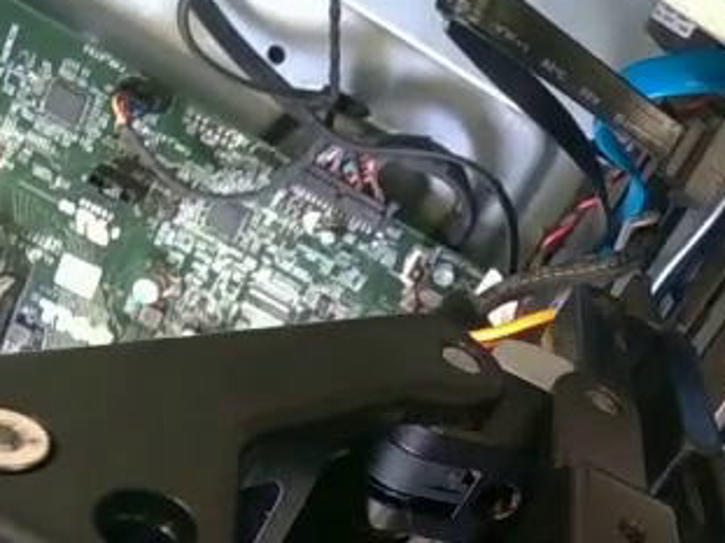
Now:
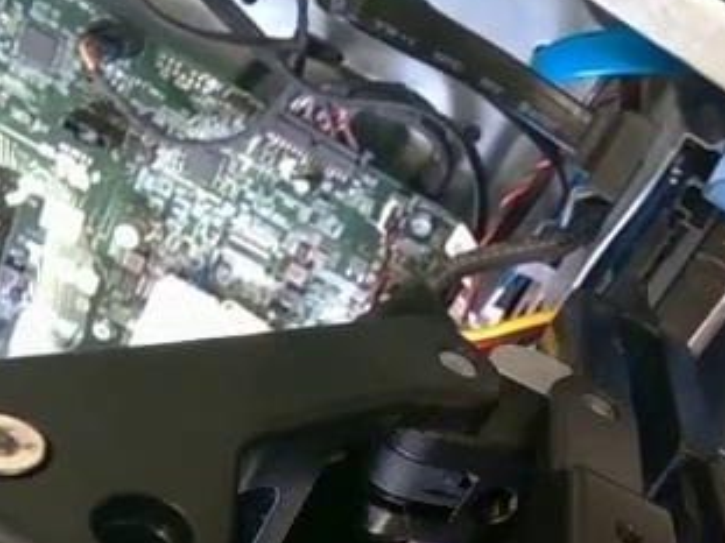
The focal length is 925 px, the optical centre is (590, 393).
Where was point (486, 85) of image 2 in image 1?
[585, 94]
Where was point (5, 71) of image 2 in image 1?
[30, 128]
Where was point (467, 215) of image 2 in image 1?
[497, 260]
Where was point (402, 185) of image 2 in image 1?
[425, 236]
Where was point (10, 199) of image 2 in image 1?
[27, 255]
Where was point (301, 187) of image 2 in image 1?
[325, 239]
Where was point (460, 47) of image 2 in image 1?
[567, 56]
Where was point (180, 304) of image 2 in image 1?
hidden
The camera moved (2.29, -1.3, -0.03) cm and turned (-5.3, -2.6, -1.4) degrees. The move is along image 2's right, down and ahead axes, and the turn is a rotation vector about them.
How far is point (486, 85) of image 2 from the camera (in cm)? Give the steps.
Same point in image 1: (585, 94)
Lens distortion: small
Without the rotation = (585, 94) rotated by (5.3, 2.6, 1.4) degrees = (636, -4)
Parallax in x = 636 - 486 = 150 px
Pixels from centre = 636 - 590 = 46 px
Depth = (focal length * move right - pixels from centre * move ahead) / parallax = (925 * 2.29 - 46 * (-0.03)) / 150 = (2118.25 - (-1.38)) / 150 = 2119.63 / 150 = 14.1 cm
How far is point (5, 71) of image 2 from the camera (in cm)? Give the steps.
Same point in image 1: (30, 128)
Lens distortion: too large to triangulate
Depth ≈ 29.3 cm
